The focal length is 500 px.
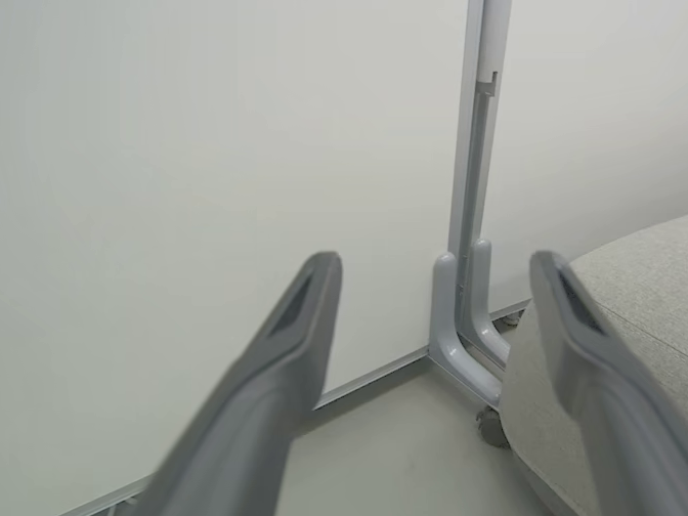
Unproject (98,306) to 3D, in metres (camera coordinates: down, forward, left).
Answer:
(0.045, 0.533, 0.228)

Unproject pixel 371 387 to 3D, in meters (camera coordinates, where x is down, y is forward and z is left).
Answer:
(0.214, 0.854, -0.047)

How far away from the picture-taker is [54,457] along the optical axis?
0.578m

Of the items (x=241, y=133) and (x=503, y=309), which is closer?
(x=241, y=133)

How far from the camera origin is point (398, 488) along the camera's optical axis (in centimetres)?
68.1

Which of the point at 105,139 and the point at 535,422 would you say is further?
the point at 535,422

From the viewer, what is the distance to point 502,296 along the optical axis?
875mm

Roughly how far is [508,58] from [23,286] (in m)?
0.601

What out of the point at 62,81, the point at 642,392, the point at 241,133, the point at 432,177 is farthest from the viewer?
the point at 432,177

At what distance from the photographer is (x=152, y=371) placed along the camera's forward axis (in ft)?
1.938

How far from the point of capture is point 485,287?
0.823m

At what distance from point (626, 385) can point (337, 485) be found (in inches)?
27.40

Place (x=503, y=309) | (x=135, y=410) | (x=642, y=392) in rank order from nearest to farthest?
1. (x=642, y=392)
2. (x=135, y=410)
3. (x=503, y=309)

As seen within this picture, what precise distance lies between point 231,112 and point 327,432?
19.21 inches

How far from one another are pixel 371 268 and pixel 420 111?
0.713ft

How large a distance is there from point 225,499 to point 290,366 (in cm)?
2.2

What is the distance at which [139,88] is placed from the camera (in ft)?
1.534

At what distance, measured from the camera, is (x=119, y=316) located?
54.7 cm

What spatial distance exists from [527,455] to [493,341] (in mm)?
286

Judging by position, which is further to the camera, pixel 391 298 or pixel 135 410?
pixel 391 298

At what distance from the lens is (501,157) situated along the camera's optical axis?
72.4cm

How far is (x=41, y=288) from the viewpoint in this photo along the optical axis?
50.2 cm

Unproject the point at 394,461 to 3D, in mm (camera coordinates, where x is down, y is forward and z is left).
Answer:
(285, 720, -72)
